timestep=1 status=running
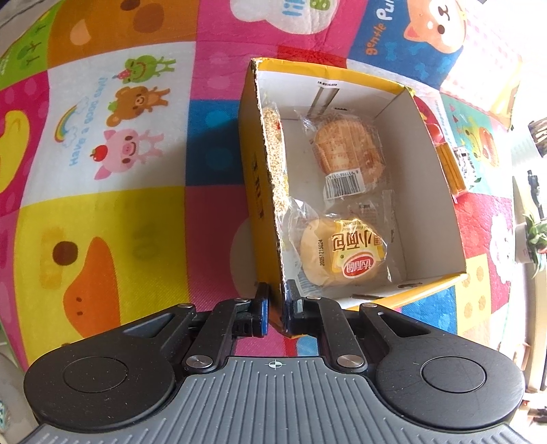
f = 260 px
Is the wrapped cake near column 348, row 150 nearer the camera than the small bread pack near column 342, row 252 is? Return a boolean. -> false
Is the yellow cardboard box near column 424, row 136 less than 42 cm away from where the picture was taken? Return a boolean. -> true
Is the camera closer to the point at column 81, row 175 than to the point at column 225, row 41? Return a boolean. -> true
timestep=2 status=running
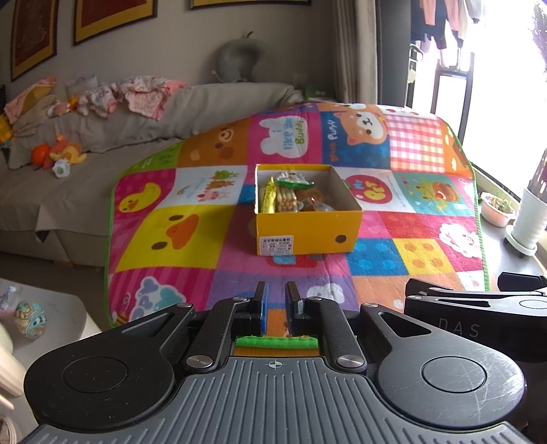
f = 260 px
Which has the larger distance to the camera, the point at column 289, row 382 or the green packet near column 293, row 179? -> green packet near column 293, row 179
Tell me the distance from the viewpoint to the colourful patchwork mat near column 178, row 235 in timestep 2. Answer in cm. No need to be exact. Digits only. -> 43
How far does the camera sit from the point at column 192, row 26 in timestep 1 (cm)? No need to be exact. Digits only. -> 21
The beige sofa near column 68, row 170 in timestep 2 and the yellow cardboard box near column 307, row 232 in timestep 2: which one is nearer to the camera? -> yellow cardboard box
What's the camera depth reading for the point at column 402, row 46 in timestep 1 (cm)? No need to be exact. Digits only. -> 27
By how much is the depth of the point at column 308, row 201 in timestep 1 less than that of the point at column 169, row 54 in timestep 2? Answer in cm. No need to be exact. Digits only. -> 95
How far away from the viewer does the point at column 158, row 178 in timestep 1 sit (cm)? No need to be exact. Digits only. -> 20
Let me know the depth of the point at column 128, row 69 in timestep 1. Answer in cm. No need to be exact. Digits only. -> 22
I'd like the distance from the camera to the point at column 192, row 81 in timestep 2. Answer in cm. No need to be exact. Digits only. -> 124
